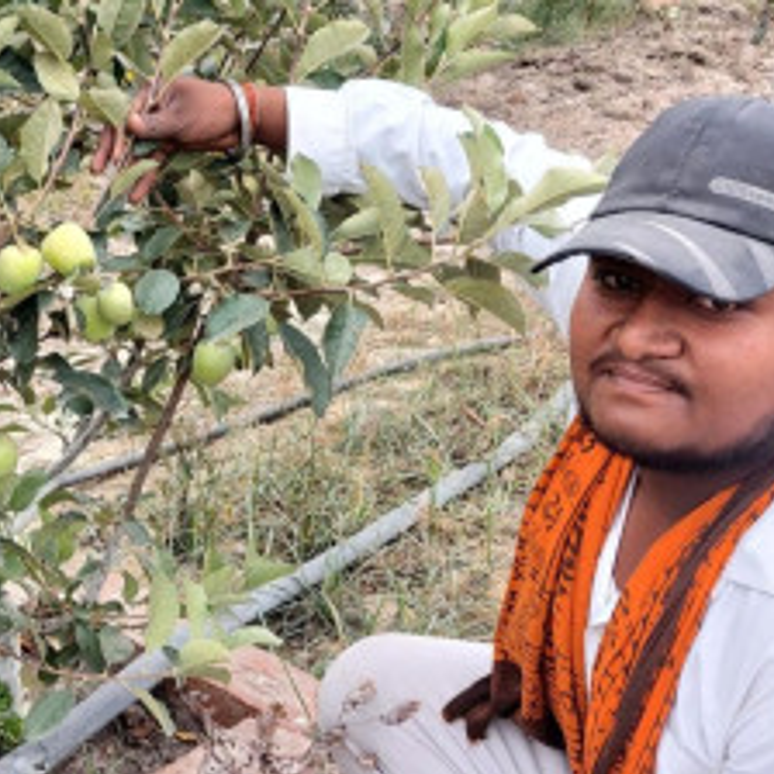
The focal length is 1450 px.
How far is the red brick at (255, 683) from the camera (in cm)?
207.0
